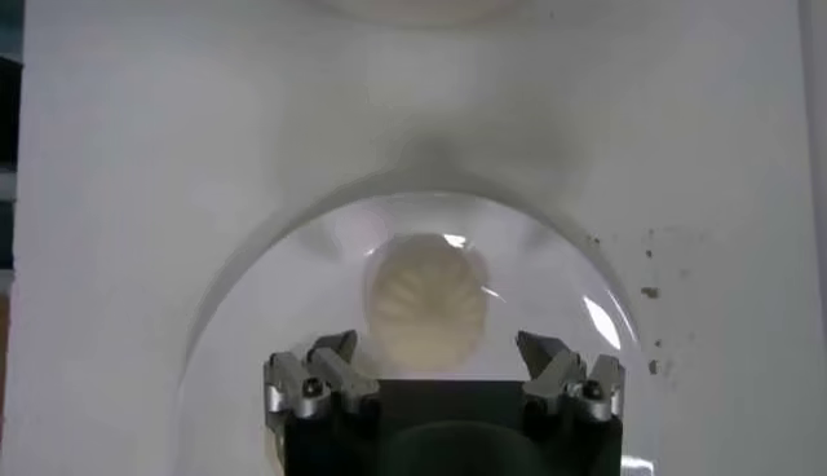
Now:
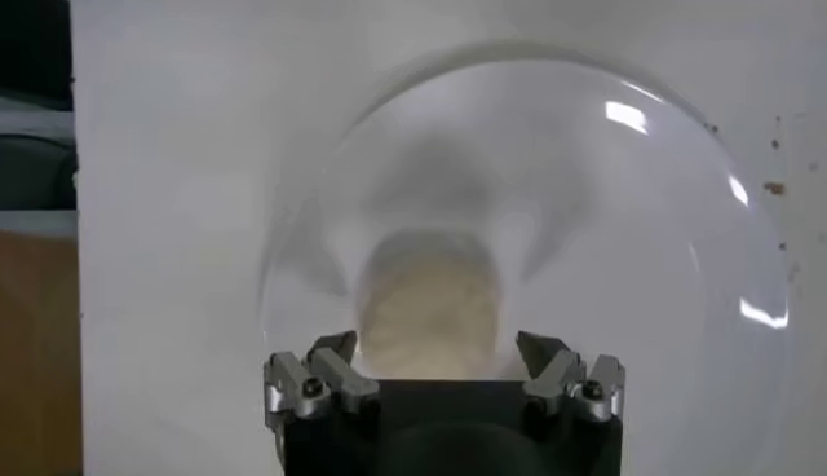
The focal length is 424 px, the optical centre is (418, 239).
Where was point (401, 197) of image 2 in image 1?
[312, 307]
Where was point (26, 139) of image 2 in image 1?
out of view
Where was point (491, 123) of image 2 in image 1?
[393, 242]
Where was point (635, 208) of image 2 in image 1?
[523, 314]
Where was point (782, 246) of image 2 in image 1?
[657, 343]
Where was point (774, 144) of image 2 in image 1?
[648, 253]
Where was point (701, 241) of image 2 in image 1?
[580, 344]
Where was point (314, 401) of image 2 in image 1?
on the gripper
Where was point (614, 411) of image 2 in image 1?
on the gripper
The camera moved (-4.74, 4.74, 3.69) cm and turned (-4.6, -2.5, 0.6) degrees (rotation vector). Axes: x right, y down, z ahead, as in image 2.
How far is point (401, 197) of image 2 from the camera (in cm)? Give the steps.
In image 1: (312, 307)
Lens distortion: small
Without the rotation = (312, 307) rotated by (4.6, 2.5, -0.6) degrees = (333, 273)
Shift in y = 273 - 197 = 76 px
Pixels from centre = 273 - 239 = 34 px
Depth = (focal length * move down - pixels from centre * move ahead) / shift = (424 * 4.74 - 34 * 3.69) / 76 = (2009.76 - 125.46) / 76 = 1884.3 / 76 = 24.8 cm
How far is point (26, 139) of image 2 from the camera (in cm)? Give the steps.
In image 1: out of view, so can't triangulate
Depth: about 70.6 cm
